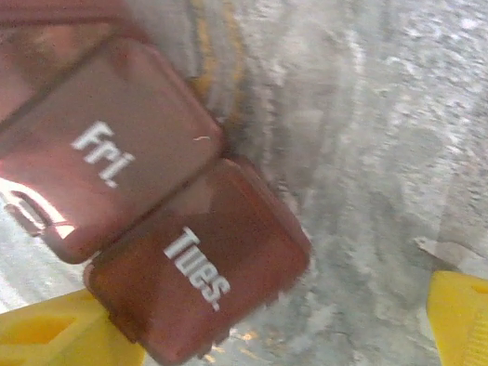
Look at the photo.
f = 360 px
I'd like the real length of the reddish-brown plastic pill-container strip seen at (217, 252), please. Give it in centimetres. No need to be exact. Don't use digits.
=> Four centimetres
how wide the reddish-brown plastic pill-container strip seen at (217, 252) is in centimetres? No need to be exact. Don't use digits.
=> Three centimetres
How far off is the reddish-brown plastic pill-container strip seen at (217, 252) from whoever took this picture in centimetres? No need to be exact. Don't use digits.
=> Seven centimetres
